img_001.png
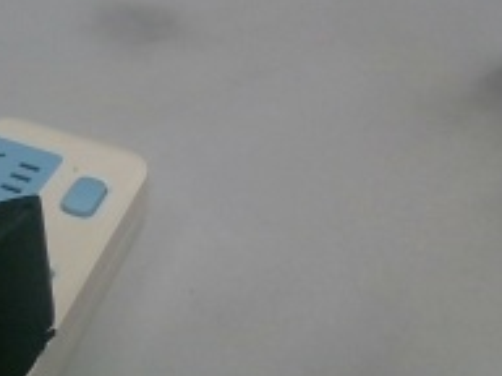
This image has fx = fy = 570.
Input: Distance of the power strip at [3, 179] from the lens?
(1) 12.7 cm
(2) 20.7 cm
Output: (2) 20.7 cm
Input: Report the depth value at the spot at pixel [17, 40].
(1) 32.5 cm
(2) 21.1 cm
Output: (1) 32.5 cm
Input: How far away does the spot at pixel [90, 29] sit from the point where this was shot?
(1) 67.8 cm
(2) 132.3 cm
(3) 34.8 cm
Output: (3) 34.8 cm
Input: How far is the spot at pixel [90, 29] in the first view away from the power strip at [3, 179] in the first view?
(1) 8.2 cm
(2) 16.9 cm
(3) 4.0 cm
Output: (2) 16.9 cm
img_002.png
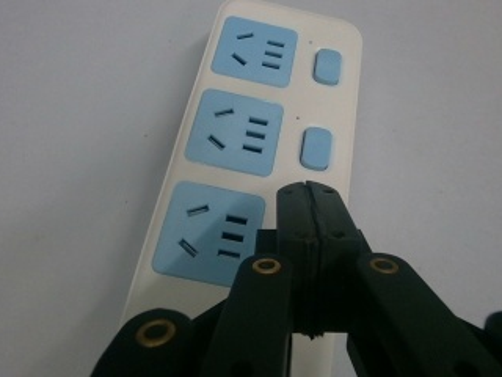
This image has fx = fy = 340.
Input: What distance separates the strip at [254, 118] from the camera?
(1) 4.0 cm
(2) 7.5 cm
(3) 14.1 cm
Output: (3) 14.1 cm
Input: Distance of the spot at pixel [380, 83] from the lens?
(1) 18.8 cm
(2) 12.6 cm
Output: (1) 18.8 cm
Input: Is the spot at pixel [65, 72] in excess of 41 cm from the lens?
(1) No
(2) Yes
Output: (1) No
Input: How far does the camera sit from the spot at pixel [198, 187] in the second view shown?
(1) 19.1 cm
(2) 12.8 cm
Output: (2) 12.8 cm
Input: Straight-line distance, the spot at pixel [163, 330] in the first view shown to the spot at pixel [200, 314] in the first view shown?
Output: 1.5 cm.
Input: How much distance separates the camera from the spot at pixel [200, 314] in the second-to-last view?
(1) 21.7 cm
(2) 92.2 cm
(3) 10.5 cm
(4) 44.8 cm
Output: (1) 21.7 cm
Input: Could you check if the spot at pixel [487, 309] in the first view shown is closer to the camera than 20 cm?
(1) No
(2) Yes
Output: (1) No
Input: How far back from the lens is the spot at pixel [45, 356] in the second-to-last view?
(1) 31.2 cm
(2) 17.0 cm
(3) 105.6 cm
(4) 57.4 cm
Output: (2) 17.0 cm
